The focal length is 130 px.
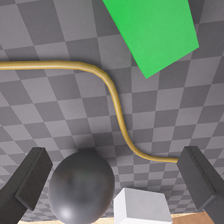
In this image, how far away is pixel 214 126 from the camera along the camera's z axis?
0.133m

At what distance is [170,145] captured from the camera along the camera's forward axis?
14.9 centimetres

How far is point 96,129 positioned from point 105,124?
11 millimetres

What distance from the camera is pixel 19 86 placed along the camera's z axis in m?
0.104

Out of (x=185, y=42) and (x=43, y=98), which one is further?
(x=43, y=98)

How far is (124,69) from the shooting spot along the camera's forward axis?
97 millimetres

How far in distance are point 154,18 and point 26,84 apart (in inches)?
4.02

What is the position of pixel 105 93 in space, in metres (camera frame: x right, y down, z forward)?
(-0.006, -0.016, 0.108)

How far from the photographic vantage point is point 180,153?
0.523ft

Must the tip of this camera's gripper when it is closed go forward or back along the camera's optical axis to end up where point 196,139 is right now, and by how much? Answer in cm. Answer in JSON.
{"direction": "forward", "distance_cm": 5.2}

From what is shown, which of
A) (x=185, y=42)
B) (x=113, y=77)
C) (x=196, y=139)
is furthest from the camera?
(x=196, y=139)

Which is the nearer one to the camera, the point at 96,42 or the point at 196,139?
the point at 96,42

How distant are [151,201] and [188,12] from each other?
24.4 cm

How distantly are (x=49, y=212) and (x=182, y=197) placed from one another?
0.278 meters

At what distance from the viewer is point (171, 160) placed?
0.522 ft

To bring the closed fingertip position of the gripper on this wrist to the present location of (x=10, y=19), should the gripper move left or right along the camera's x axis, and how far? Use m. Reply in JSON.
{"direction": "left", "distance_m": 0.065}

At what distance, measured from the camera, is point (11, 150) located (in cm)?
15.1

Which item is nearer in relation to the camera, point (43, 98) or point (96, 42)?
point (96, 42)

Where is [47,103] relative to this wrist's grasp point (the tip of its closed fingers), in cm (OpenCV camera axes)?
(-6.0, -4.0, 2.1)

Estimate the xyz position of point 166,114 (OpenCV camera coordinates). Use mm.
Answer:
(53, 2, 123)

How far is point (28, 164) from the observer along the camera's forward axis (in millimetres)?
76

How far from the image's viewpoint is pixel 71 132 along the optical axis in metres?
0.135

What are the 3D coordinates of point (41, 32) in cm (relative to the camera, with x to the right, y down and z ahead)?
(-4.6, -5.2, 8.2)

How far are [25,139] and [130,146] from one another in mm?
117

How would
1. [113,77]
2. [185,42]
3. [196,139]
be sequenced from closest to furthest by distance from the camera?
1. [185,42]
2. [113,77]
3. [196,139]

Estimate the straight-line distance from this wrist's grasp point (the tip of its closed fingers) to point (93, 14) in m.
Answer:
0.094

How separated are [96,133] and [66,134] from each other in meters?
0.033
